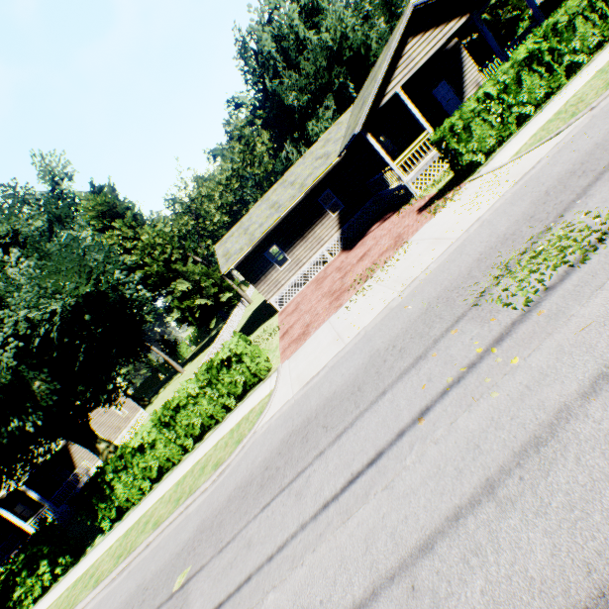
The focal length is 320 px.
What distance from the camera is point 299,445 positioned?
274 inches

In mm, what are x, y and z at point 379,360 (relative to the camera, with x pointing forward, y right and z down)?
(7042, 1672, 1253)

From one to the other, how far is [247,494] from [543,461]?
5975 millimetres

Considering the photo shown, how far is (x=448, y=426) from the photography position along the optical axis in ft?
14.5

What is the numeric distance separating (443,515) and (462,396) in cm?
163

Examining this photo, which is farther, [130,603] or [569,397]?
[130,603]

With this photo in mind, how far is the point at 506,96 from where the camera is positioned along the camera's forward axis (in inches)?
487

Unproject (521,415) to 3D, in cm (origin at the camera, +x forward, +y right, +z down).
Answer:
(373, 255, 130)

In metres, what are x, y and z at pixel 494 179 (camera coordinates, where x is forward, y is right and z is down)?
(9.81, 5.91, -3.88)

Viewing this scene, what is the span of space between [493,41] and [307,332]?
1686cm

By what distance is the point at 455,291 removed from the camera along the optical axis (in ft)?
22.4

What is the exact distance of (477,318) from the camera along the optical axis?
18.4 ft

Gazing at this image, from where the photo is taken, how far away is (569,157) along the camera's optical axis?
7.35 m

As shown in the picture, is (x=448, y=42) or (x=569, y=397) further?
(x=448, y=42)

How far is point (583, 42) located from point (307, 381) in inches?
617

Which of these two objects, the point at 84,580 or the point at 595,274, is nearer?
the point at 595,274

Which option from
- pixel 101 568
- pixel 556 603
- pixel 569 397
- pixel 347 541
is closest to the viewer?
pixel 556 603

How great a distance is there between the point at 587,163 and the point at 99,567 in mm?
17745

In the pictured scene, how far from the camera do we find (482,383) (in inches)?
177

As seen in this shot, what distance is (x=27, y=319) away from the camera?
1091 cm

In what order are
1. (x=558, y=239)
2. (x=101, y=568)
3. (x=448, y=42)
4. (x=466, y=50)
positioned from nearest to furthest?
(x=558, y=239), (x=101, y=568), (x=448, y=42), (x=466, y=50)

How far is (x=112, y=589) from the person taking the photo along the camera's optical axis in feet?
29.0

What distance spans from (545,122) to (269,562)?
13.8 m
